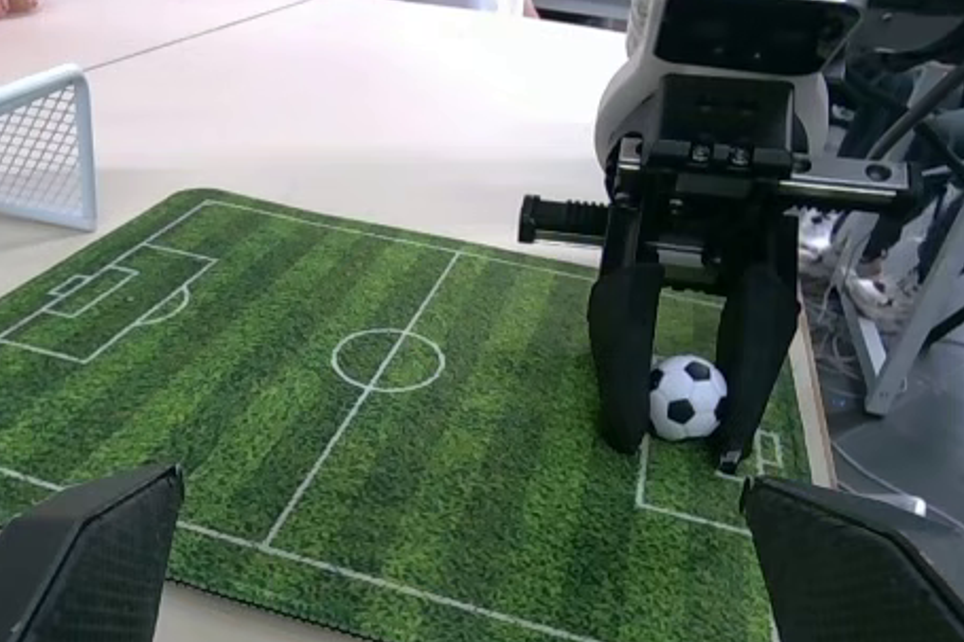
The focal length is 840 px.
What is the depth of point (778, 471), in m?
0.216
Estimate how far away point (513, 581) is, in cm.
17.1
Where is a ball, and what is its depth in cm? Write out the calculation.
Location: (685, 395)
Opposite edges: (688, 354), (688, 439)
Apparent size = 439 - 354 = 85 px
Actual size: about 2.2 cm
Depth = focal length * actual size / apparent size = 840 * 2.2 / 85 = 21.7 cm
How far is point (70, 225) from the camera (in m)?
0.304
